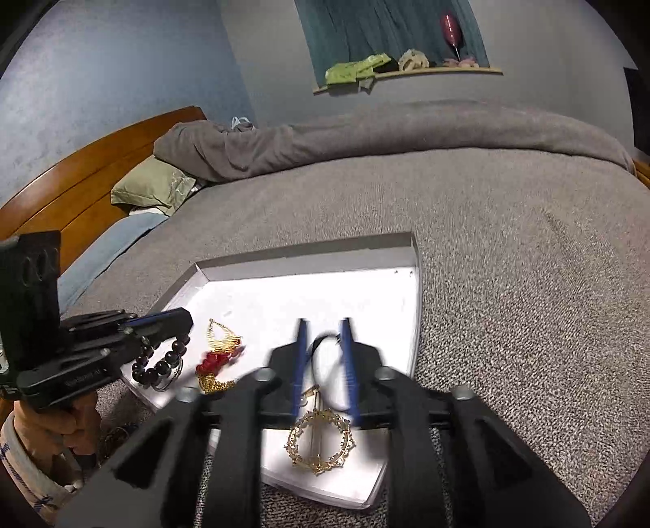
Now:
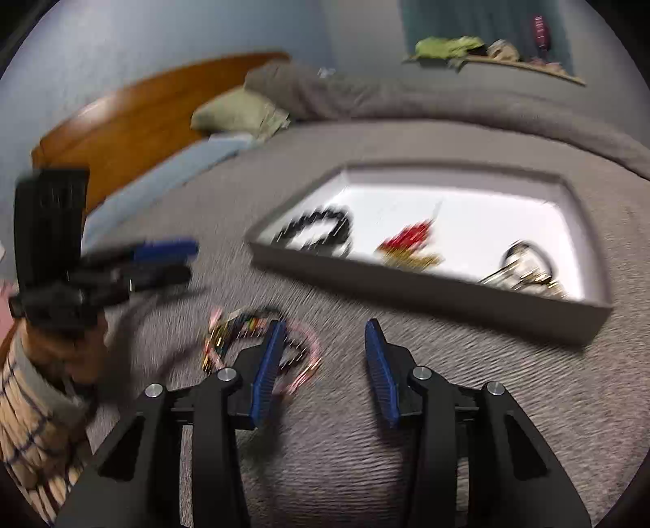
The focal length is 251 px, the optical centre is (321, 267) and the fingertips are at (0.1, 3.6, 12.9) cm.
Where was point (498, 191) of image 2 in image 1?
[338, 268]
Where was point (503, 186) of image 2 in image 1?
[343, 262]
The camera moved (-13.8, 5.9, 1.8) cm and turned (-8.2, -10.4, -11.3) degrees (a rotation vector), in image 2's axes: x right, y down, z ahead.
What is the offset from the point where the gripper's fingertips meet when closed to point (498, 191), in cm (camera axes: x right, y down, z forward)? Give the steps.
Same point in image 1: (338, 268)
Lens distortion: too large to triangulate
Depth ≈ 21.9 cm
Right of the camera ≈ 19.8 cm
Down from the camera ≈ -8.5 cm
From the fingertips = (right, down, depth) - fingertips = (19.8, -8.5, 21.9) - (0.1, 3.6, 12.9) = (19.7, -12.1, 9.0) cm
Between the fingers? no
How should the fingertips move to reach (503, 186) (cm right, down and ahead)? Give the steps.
Same point in image 1: (343, 262)
Lens distortion: too large to triangulate
Depth ≈ 21.2 cm
Right of the camera ≈ 20.1 cm
Down from the camera ≈ -8.9 cm
From the fingertips = (right, down, depth) - fingertips = (20.1, -8.9, 21.2) - (0.1, 3.6, 12.9) = (20.0, -12.5, 8.3) cm
Between the fingers? no
